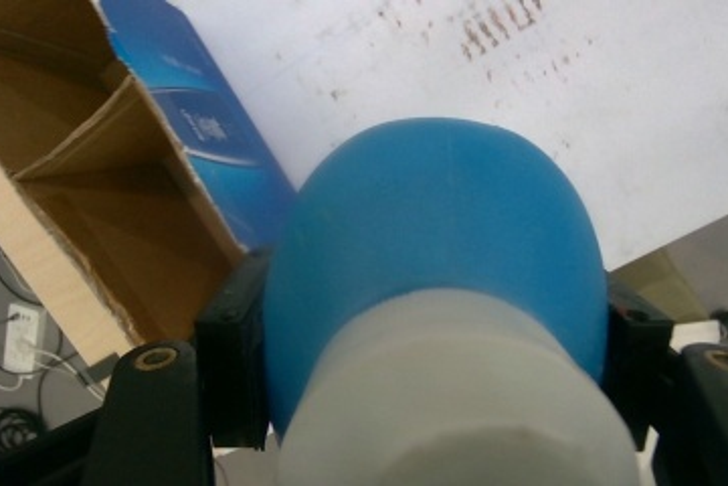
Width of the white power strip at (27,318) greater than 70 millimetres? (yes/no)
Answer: Yes
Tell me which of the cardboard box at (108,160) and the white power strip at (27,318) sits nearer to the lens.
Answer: The cardboard box is in front.
